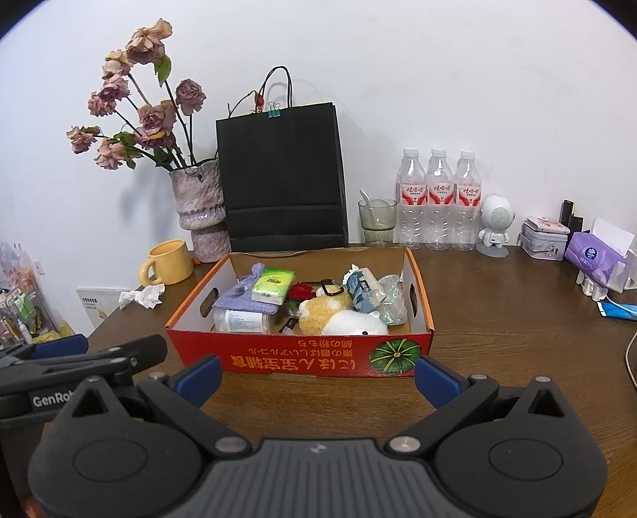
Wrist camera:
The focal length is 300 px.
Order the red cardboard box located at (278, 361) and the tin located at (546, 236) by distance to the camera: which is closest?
Should be the red cardboard box.
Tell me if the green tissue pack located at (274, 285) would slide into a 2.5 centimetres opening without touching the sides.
no
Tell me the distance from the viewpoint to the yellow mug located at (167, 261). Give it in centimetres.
58.5 centimetres from the camera.
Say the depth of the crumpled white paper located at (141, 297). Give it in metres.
Roughly 0.545 metres from the viewpoint.
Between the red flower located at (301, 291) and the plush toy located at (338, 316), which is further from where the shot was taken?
The red flower is the farther one.
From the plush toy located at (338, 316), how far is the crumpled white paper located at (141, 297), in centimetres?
Estimated: 43.7 centimetres.
